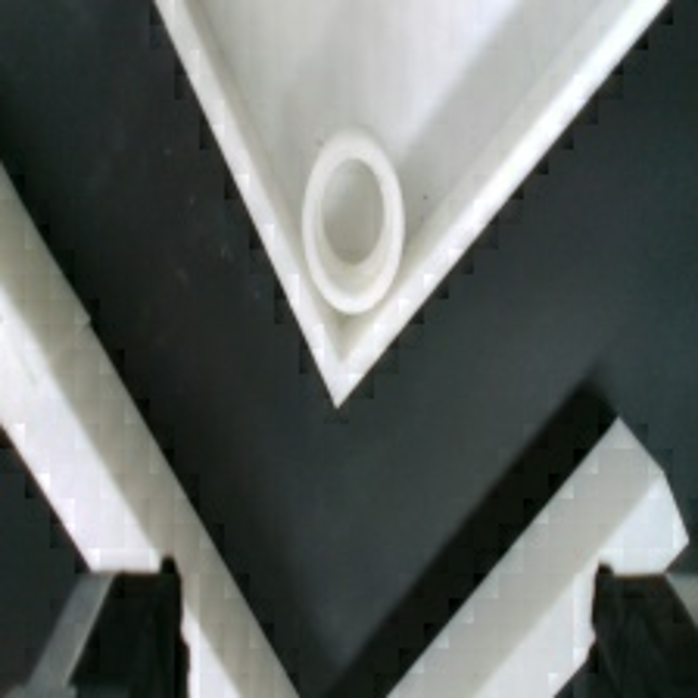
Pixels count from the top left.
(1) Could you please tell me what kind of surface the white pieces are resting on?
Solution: A plain, dark surface
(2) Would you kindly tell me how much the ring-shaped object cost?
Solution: I'm sorry, but I can't tell its price from a photo.
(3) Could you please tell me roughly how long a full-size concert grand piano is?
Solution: A full-size concert grand piano is usually about 2.7 metres (9 feet) long.
(4) Judging from the image, how far is the surface at (x=119, y=194) from the point seen at (x=353, y=219)?
Solution: Close to 0.086 m.
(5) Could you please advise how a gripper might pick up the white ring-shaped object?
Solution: Grip it gently by its rim or opposite outer sides, taking care not to bump the raised edges beside it.
(6) Would you say the surface at (x=562, y=599) sits under 0.46 m away from the camera? Answer yes or no.
Solution: yes
